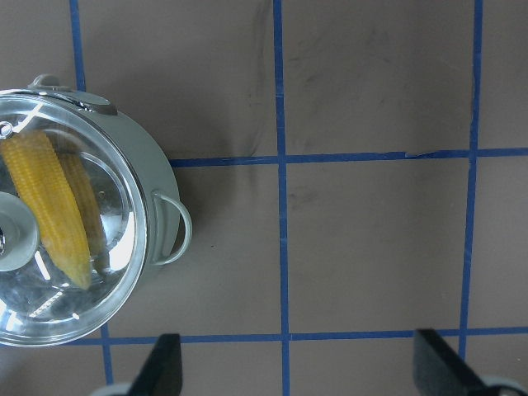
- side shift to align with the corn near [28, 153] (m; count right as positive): -0.253
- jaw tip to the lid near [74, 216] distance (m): 0.336
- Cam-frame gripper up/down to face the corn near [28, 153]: up
